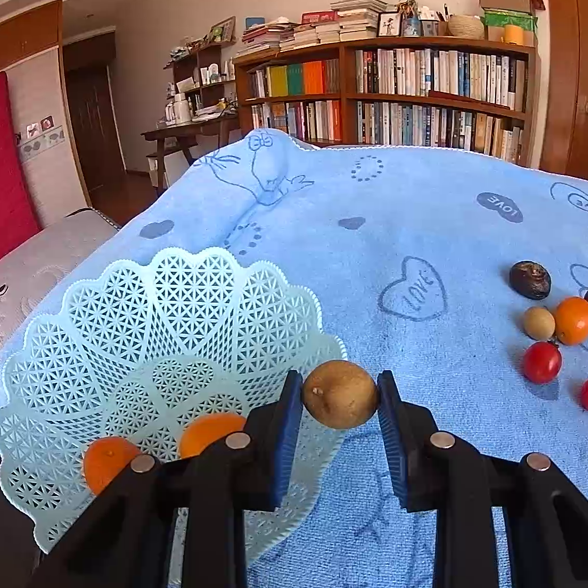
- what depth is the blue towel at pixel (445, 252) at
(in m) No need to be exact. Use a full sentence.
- Along the camera's viewing axis, the blue towel at pixel (445, 252) is 0.30 meters out.
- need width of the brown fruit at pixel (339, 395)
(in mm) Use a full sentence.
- Measured across, the brown fruit at pixel (339, 395) comes to 27 millimeters.
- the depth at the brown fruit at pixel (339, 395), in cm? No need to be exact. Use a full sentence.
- The z-distance from the camera to the brown fruit at pixel (339, 395) is 10 centimeters.
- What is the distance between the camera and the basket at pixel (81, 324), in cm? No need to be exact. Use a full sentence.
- The basket at pixel (81, 324) sits 18 centimeters from the camera.
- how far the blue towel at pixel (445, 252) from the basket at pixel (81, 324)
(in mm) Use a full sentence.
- From the blue towel at pixel (445, 252) to the basket at pixel (81, 324) it is 326 millimeters.
